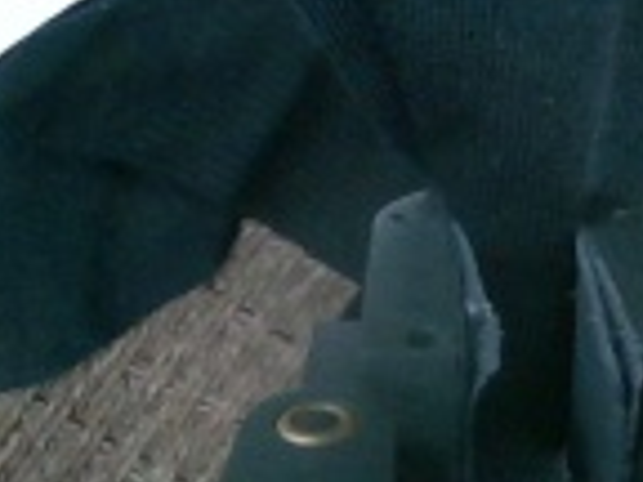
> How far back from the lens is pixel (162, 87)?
236 millimetres
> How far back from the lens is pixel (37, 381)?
275 millimetres
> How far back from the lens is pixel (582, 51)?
109 millimetres
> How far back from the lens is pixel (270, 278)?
277 millimetres
